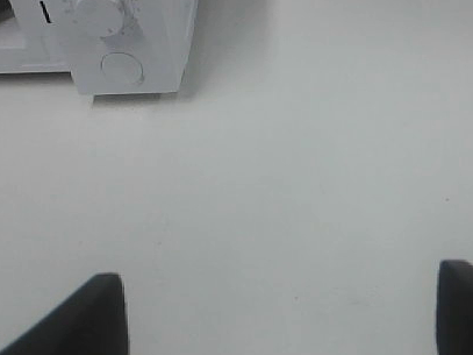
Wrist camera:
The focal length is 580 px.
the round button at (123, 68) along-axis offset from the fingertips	38.6 cm
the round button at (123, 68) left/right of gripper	Left
